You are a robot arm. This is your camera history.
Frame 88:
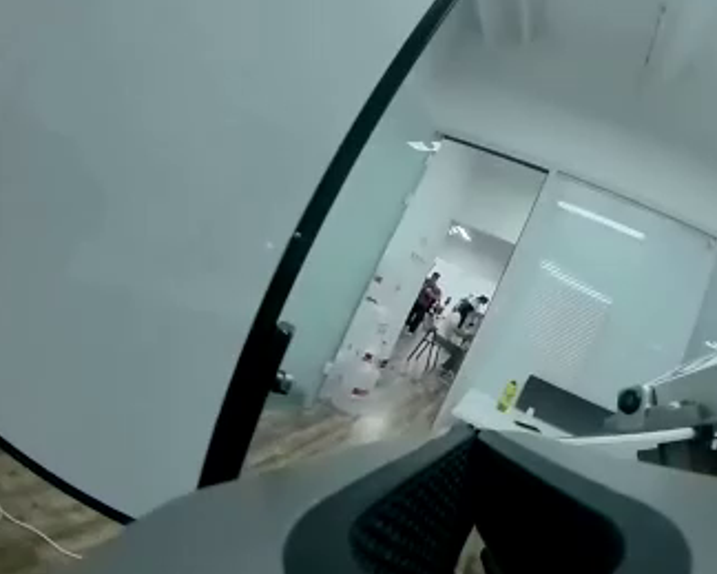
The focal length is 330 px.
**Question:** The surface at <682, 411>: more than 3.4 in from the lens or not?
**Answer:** yep

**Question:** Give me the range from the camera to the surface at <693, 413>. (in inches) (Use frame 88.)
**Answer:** 4.6

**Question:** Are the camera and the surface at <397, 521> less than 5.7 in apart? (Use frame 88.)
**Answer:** yep

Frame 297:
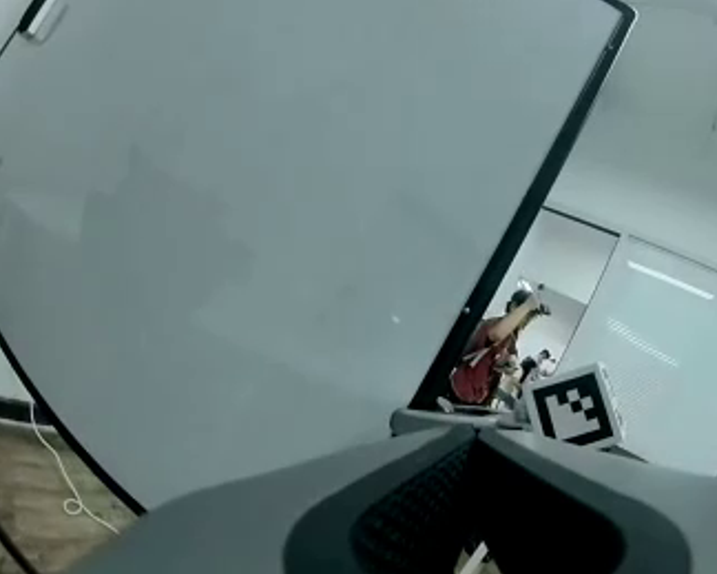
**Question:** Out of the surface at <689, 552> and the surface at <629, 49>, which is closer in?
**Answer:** surface at <689, 552>

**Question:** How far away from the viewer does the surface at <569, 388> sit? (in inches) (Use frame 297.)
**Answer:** 8.4

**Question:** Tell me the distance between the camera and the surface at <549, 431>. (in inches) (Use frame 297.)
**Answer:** 8.2

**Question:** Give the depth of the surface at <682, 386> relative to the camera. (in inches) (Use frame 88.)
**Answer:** 5.2

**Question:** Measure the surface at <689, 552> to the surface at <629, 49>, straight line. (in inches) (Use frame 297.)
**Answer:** 141.1

